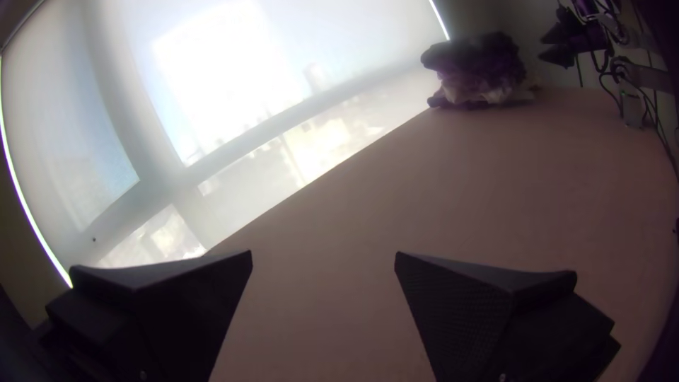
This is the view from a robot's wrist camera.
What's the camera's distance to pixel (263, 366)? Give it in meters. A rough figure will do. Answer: 0.19 m.
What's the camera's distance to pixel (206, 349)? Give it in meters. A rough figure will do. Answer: 0.07 m.
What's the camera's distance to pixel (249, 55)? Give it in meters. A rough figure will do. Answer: 0.59 m.
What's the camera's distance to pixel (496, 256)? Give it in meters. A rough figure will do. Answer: 0.18 m.
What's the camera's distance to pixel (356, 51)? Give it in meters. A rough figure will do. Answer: 0.73 m.
